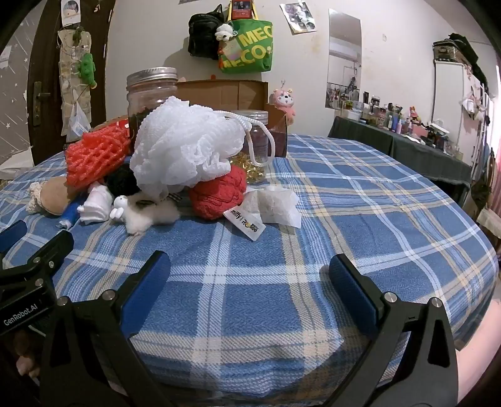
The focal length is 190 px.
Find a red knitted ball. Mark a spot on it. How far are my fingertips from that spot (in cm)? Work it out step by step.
Where the fingertips would meet: at (250, 253), depth ≈ 12.9 cm
Red knitted ball: at (219, 193), depth ≈ 14.5 cm
Forward = object depth − fingertip depth = 14.5 − 12.9 = 1.6 cm
Right of the fingertips ≈ -2.3 cm
Down from the fingertips ≈ -4.1 cm
Total distance = √(forward² + right² + down²) = √(1.6² + (-2.3)² + (-4.1)²) = 5.0 cm
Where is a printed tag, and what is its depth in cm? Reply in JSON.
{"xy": [244, 225], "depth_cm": 13.3}
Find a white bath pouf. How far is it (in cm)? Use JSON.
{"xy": [184, 146], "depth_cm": 10.9}
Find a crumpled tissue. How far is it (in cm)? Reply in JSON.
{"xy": [279, 203], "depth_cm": 14.7}
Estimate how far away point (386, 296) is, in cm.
6.0
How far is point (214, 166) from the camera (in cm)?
12.7
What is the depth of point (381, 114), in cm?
104.4
